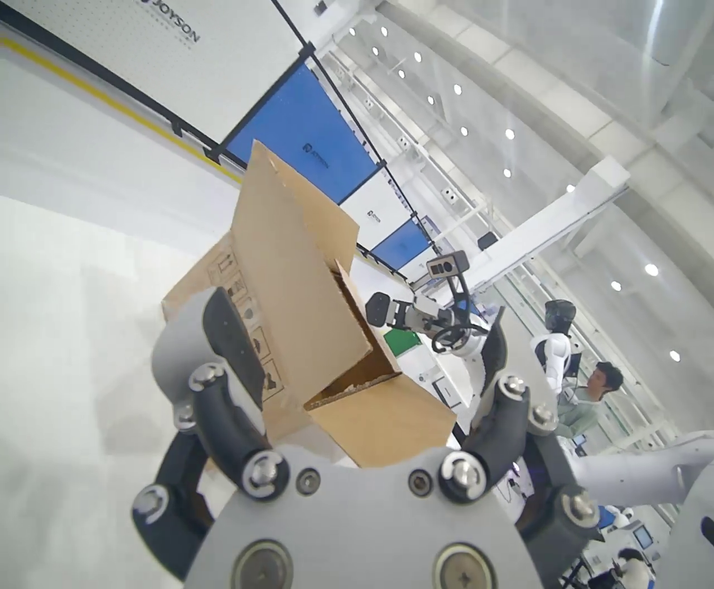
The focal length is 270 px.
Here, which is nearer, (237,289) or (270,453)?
(270,453)

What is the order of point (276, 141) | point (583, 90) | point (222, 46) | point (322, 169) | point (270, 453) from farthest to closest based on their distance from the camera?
point (583, 90), point (322, 169), point (276, 141), point (222, 46), point (270, 453)

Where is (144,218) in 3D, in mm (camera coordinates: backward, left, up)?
(-1244, 1071, 369)

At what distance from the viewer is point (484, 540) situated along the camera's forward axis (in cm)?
4.7

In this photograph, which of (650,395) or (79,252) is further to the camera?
(650,395)

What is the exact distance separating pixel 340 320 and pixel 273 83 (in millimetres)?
2478

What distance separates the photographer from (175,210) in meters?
1.461

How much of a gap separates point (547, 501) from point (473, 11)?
7.084m

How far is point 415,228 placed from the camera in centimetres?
449.1

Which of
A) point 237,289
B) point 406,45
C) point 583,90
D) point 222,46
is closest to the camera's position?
point 237,289

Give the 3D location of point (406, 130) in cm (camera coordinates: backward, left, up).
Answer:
(-650.2, -103.6, 406.6)

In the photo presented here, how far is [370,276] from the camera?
4.109 metres

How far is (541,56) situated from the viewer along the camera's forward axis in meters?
3.994

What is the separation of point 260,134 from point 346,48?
6.177m

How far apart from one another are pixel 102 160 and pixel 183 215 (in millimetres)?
417

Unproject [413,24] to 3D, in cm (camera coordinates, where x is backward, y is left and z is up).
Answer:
(-535.1, -103.9, 578.7)

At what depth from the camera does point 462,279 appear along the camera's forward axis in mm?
429

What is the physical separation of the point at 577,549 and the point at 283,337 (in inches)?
9.18

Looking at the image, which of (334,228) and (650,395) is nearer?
(334,228)

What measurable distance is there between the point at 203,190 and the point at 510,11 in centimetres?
562.7

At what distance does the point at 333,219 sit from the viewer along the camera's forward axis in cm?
49.9

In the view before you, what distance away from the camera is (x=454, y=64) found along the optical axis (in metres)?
5.256

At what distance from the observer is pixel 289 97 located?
2.082 metres
